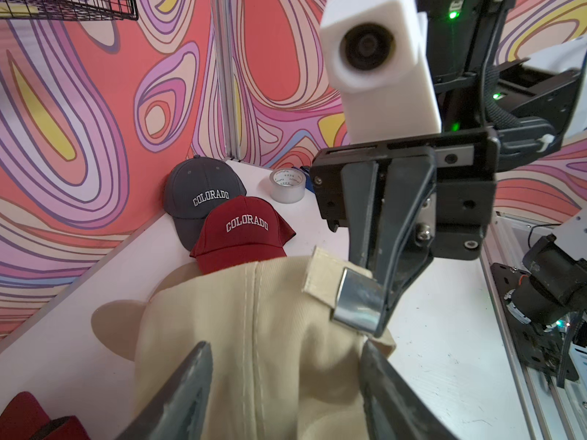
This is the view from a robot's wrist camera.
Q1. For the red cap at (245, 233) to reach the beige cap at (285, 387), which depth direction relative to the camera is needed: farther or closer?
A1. Closer.

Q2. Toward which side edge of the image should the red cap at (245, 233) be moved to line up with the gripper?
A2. Right.

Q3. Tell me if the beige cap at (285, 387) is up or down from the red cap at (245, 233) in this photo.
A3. Down.

